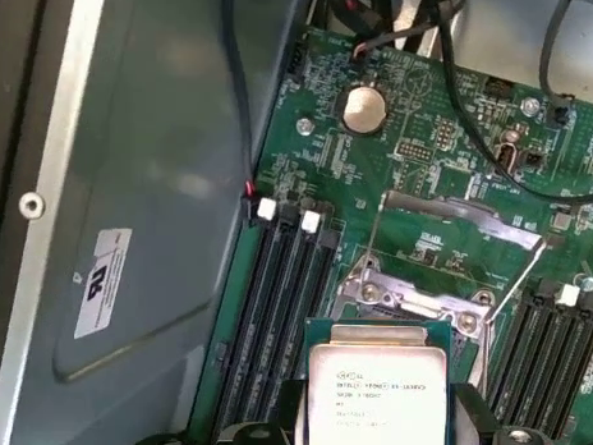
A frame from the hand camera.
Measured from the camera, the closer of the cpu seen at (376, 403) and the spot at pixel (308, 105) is the cpu seen at (376, 403).
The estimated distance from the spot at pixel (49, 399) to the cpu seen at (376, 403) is 3.4 in.
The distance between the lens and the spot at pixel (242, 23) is 7.1 in.
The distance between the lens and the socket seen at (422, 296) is 8.7 in.
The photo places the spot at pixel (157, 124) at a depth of 5.8 in.
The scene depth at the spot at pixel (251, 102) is 8.5 in.
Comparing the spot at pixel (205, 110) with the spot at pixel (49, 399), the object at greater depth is the spot at pixel (205, 110).
